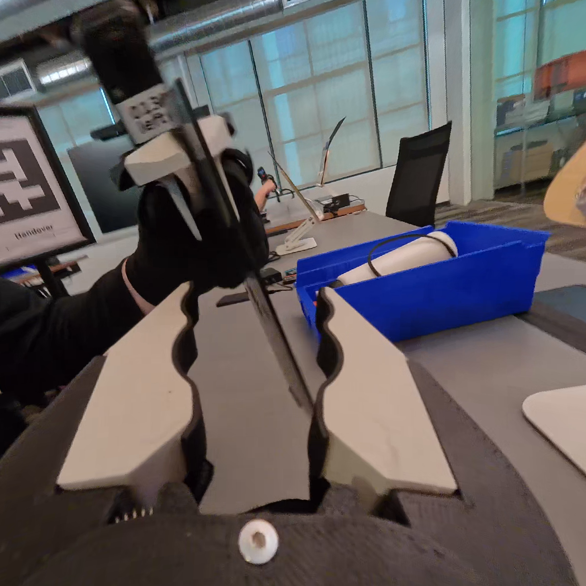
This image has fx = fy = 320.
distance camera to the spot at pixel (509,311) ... 46 centimeters
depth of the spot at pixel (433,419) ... 8 centimeters
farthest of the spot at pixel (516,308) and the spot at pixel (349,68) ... the spot at pixel (349,68)
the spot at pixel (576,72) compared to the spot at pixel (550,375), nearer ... the spot at pixel (550,375)
